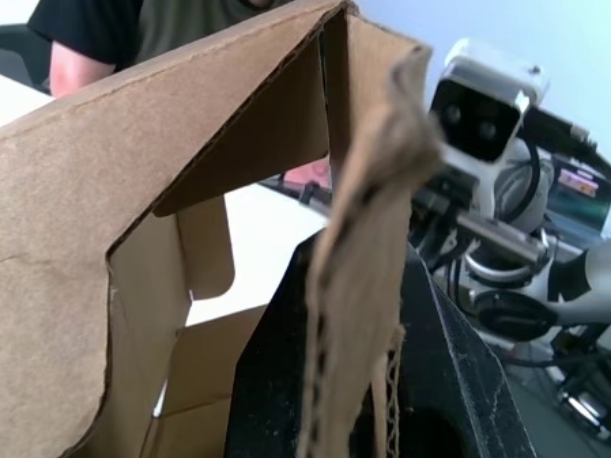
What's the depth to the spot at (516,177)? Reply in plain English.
It's 0.343 meters away.
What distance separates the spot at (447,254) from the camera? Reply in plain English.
0.264 meters or so.
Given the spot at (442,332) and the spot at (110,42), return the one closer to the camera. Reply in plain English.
It looks like the spot at (442,332) is nearer.
